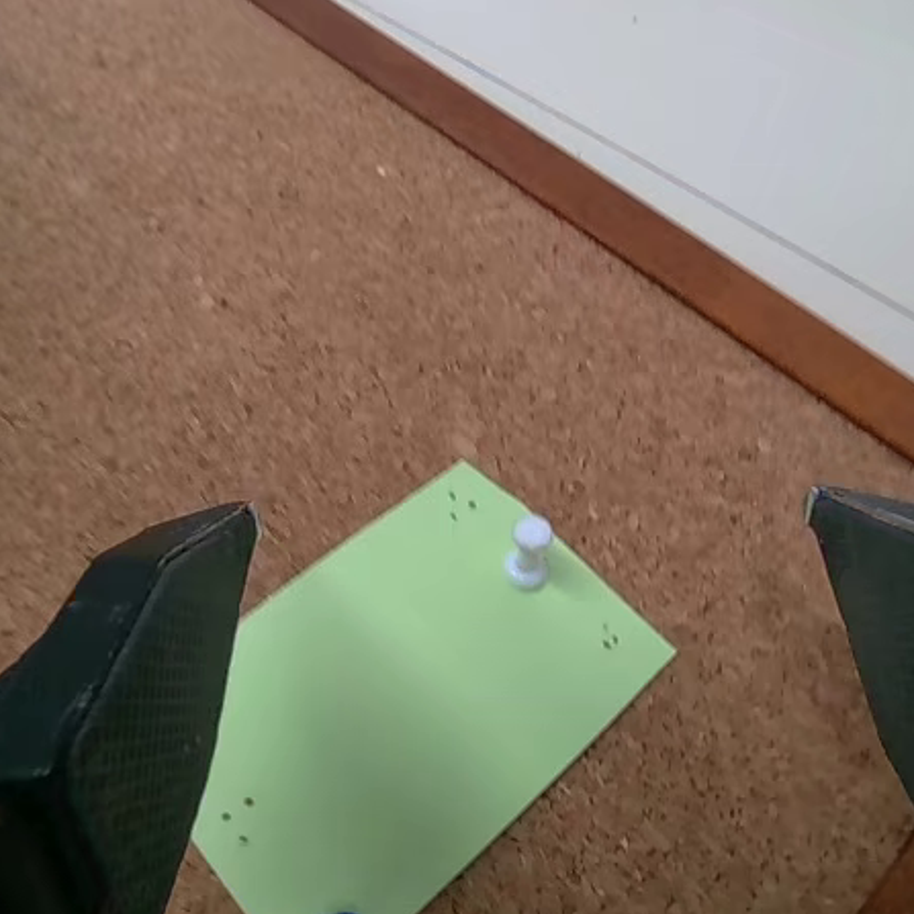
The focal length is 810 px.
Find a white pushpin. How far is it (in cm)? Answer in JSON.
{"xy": [534, 534], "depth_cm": 13.5}
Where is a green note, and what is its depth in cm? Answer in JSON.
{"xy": [412, 694], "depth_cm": 12.7}
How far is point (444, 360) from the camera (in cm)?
16.8
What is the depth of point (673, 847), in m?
0.116
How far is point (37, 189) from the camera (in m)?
0.195
